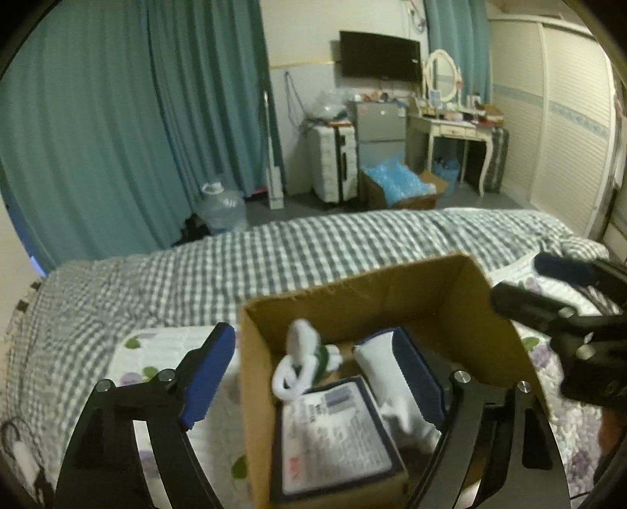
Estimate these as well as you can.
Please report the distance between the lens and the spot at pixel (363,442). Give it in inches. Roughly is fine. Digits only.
5

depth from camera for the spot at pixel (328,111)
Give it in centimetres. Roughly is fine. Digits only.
140

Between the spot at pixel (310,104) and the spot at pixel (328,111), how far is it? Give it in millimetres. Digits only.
309

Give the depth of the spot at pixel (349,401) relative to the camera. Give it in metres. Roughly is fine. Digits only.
0.17

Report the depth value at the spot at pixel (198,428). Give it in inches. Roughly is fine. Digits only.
8

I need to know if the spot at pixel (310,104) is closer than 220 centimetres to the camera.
Yes

